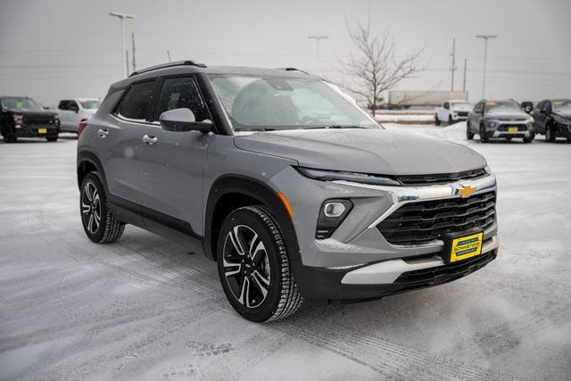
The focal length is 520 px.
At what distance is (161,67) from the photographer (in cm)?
476

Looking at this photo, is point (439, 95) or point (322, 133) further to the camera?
point (439, 95)

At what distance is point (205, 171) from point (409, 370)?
1910 mm

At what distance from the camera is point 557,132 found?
20.1m

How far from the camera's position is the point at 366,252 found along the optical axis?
2.96 m

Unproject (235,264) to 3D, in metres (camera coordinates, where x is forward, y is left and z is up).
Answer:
(3.60, 0.35, -0.51)

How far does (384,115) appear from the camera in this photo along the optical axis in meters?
50.0

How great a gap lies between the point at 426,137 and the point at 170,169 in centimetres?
201

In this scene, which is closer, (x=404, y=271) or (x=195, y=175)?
(x=404, y=271)

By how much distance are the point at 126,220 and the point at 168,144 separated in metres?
1.21

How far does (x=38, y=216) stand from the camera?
7.12 metres

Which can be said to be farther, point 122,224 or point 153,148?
point 122,224

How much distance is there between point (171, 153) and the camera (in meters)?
4.15

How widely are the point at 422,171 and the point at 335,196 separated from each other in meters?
0.56

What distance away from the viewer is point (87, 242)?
18.9 feet

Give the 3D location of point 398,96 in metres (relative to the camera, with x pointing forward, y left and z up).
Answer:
(66.69, -14.50, 12.03)

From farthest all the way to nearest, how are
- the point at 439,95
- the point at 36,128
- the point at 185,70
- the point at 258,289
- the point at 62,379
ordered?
the point at 439,95 → the point at 36,128 → the point at 185,70 → the point at 258,289 → the point at 62,379

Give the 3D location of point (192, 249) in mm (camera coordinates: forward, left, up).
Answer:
(4078, 732, -463)

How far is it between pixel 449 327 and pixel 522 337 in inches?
17.5

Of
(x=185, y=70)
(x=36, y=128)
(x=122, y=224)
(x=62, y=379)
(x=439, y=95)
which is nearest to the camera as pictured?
(x=62, y=379)

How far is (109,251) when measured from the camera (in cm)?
540

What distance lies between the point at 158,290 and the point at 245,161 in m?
1.48

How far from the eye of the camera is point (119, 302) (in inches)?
153
